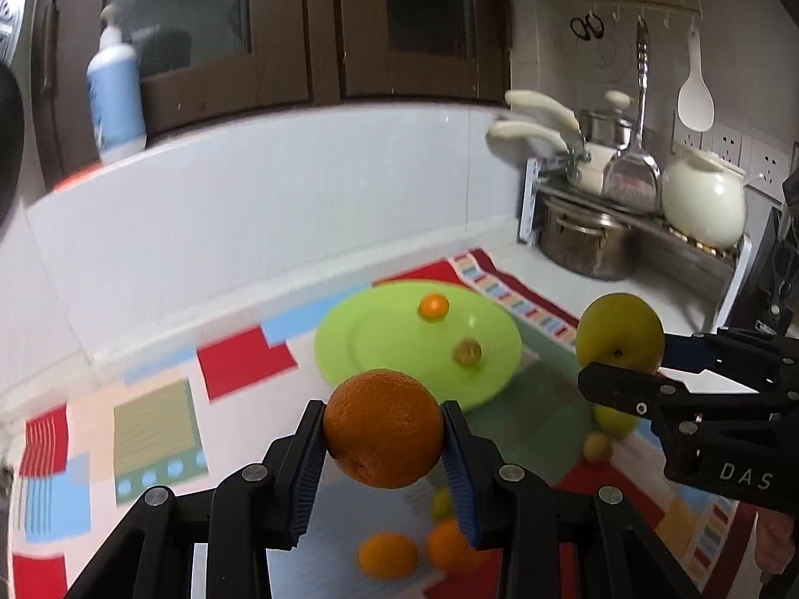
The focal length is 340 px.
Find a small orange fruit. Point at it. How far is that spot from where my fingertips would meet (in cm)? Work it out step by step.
Where the fingertips would meet: at (381, 410), depth: about 13.1 cm
Small orange fruit: at (381, 425), depth: about 9.4 cm
Ahead = object depth - fingertip depth = 9.4 - 13.1 = -3.7 cm
Right of the fingertips: about 0.0 cm
Down from the fingertips: about -0.5 cm
Distance = sqrt(ahead^2 + right^2 + down^2) = sqrt((-3.7)^2 + 0.0^2 + (-0.5)^2) = 3.7 cm
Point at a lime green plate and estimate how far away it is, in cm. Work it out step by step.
Position in the image: (375, 329)
Edges: (321, 322), (519, 357)
Size in the image = sqrt((519 - 321)^2 + (357 - 322)^2) = 201 px
True size: about 21.9 cm
Distance from the camera = focal length * true size / size in the image = 340 * 21.9 / 201 = 37.0 cm
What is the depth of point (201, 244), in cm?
33.3
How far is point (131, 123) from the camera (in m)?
0.233
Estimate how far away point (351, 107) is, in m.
0.360
